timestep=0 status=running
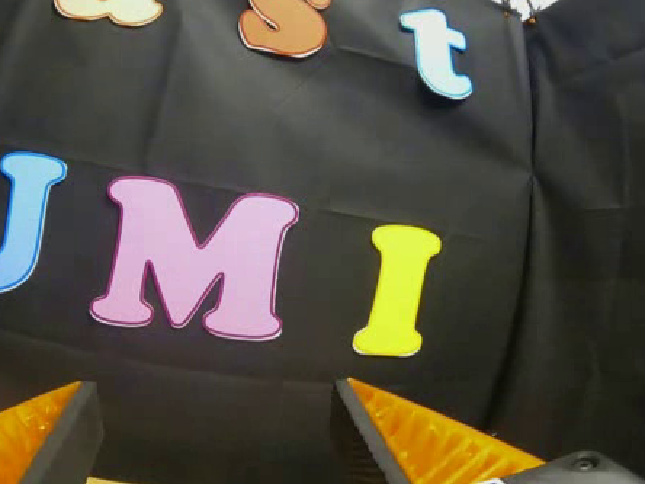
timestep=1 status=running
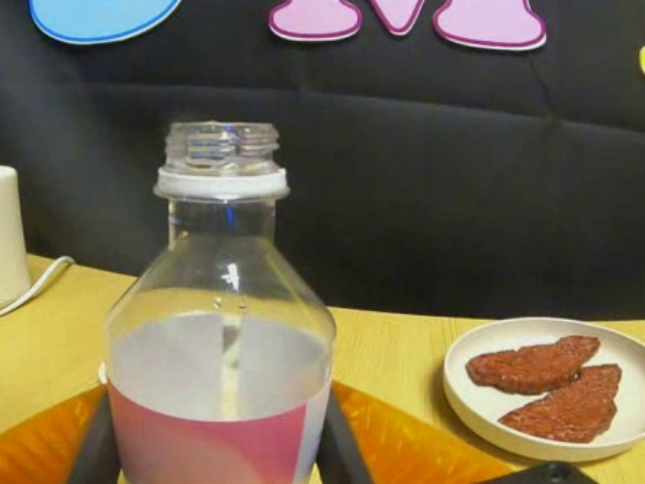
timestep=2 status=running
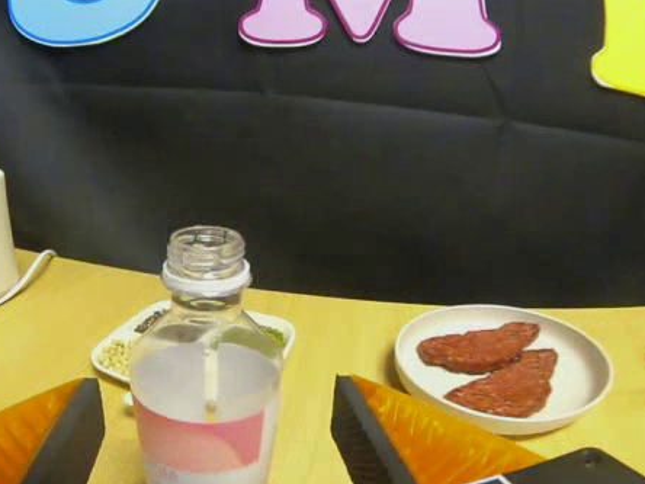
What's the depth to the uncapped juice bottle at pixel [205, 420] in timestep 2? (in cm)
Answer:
14.5
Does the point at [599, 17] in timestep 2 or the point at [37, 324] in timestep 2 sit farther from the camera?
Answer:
point at [599, 17] in timestep 2
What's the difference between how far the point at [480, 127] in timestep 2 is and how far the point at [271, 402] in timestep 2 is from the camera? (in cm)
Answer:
39.8
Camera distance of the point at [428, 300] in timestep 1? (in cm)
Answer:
57.8
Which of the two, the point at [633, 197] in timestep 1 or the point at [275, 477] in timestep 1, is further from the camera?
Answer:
point at [633, 197] in timestep 1
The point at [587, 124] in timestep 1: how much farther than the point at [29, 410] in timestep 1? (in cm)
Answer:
22.0
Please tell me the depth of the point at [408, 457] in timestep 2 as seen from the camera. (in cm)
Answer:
10.8
